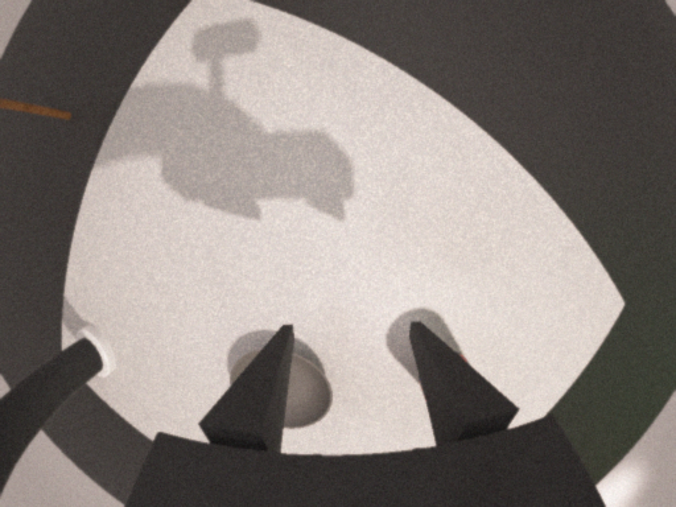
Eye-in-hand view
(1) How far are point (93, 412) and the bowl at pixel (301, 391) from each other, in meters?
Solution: Approx. 2.48 meters.
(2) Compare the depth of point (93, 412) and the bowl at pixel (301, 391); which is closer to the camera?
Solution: The bowl at pixel (301, 391).
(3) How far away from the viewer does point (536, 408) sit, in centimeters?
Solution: Approx. 32 centimeters.
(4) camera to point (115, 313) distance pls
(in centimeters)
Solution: Approx. 31 centimeters.
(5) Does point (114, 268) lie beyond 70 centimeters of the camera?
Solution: No.
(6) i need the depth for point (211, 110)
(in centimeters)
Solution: Approx. 26 centimeters.
